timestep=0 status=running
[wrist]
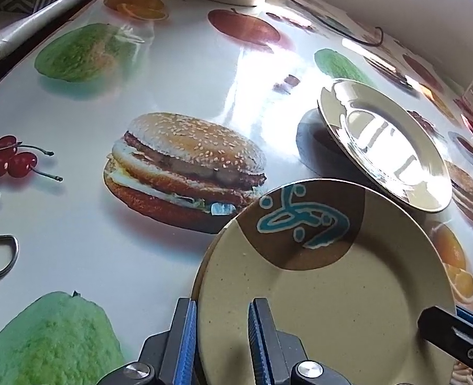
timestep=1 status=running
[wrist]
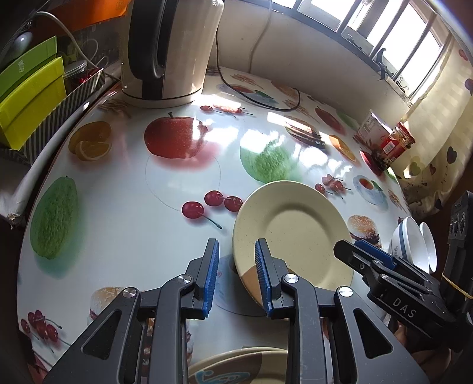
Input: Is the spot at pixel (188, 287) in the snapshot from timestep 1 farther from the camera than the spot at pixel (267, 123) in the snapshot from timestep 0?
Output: No
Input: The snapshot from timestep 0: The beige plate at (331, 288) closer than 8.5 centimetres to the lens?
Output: No
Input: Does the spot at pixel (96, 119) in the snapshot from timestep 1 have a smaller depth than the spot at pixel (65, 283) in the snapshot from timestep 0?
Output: No
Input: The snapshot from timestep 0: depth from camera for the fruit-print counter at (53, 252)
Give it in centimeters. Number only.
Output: 13.3
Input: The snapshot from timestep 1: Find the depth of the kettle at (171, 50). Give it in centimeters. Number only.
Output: 15.7
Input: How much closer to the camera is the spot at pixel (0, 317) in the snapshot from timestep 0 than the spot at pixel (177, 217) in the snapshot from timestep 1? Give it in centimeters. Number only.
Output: 5.4
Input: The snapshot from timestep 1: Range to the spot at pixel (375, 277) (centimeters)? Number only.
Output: 9.6
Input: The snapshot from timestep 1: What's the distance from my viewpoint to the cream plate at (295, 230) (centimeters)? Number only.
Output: 18.0
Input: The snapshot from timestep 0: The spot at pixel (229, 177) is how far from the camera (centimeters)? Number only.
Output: 19.1
